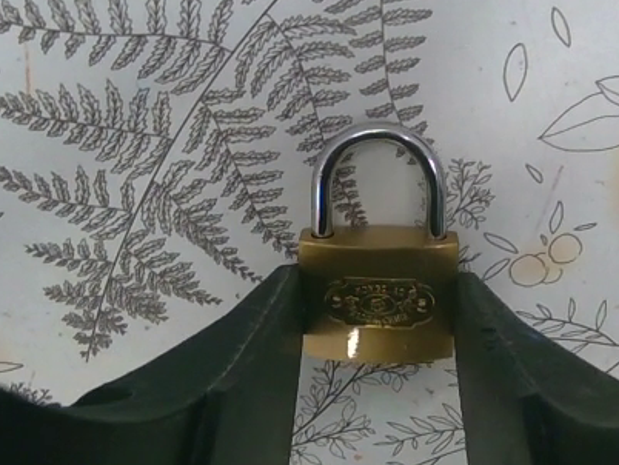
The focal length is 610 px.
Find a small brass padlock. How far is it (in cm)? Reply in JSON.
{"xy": [378, 281], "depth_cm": 13.8}
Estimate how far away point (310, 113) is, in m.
0.136
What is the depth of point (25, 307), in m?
0.152
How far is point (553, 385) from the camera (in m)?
0.079
